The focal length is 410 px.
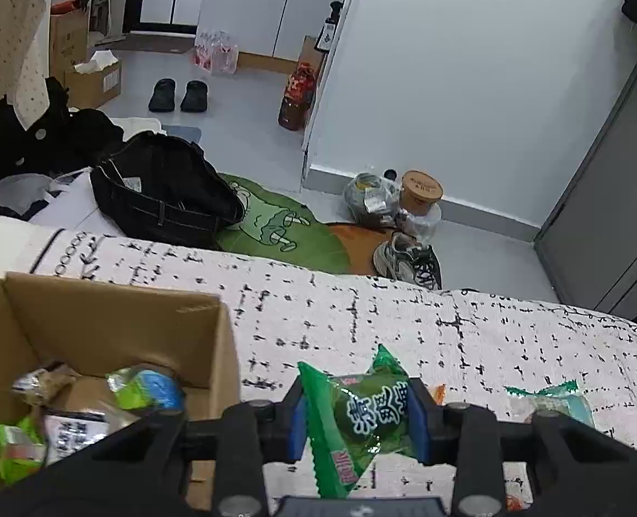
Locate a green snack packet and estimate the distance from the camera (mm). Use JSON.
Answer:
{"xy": [360, 423], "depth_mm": 128}

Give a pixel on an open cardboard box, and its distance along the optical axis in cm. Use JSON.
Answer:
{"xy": [90, 308], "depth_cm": 21.3}

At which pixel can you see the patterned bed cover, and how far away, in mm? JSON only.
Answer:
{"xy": [420, 319], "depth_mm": 360}

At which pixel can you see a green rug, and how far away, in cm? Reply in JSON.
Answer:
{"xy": [277, 230], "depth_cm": 113.9}

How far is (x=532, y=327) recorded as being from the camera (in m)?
0.38

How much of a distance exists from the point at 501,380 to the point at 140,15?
10.309ft

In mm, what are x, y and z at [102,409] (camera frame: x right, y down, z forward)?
(-145, 96, 231)

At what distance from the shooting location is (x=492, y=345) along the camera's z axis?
0.35 m

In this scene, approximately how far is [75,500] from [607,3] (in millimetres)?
1450

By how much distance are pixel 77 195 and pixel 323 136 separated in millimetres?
770

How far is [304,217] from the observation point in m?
1.22

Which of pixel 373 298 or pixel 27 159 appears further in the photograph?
pixel 27 159

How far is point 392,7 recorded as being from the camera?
989 mm

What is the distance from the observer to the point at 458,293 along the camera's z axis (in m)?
0.40

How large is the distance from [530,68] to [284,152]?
91.3cm

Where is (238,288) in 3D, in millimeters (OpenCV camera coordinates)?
(-69, 26, 352)

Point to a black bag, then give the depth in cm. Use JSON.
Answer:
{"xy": [161, 192], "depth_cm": 88.0}

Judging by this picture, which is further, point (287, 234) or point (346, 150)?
point (346, 150)

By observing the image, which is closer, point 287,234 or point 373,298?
point 373,298

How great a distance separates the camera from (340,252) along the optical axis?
3.685ft

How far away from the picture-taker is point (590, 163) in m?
1.18

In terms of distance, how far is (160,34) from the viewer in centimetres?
244.5
